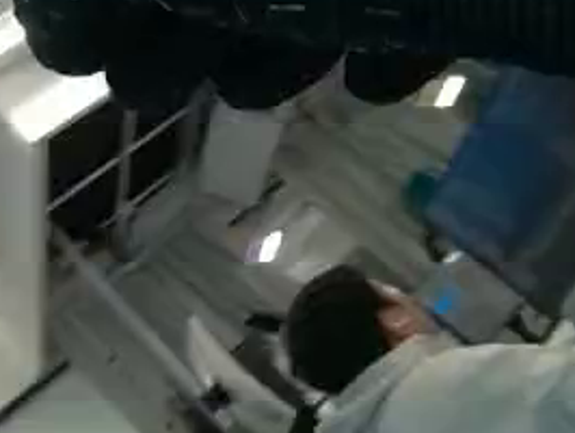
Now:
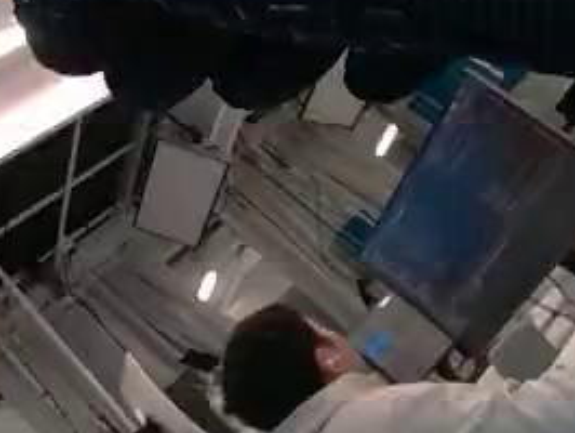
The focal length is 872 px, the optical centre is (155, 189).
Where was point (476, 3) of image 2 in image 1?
on the gripper
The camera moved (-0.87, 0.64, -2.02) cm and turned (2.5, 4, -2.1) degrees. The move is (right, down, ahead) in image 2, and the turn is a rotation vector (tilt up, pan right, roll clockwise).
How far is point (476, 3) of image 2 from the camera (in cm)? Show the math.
In image 1: it moves with the camera, so can't triangulate
Estimated depth ~ 6.5 cm
